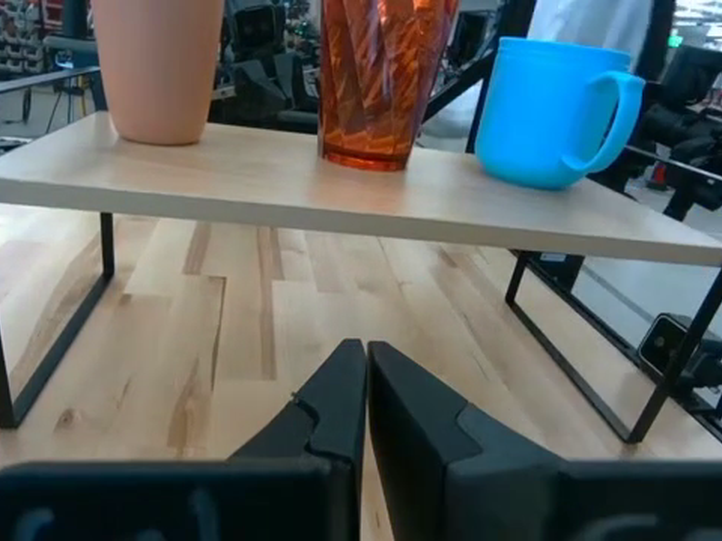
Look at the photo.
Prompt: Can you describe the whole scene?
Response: A low shelf with black metal legs stands on a wooden tabletop, holding a peach-coloured cup, a translucent amber tumbler and a bright blue mug. The black fingers of a gripper reach in from the bottom of the view. Behind the table is a cluttered indoor space with dark equipment.

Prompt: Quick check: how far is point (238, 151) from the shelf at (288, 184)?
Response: 0.077 metres

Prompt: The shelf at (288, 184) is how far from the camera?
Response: 0.276 metres

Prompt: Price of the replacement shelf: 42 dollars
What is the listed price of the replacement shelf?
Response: 42 dollars

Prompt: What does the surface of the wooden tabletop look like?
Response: It is made of light and darker wood strips with visible grain and a few knots.

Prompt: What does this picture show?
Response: It shows a black gripper in front of a small raised shelf with three drinking vessels on it, set on a wooden table.

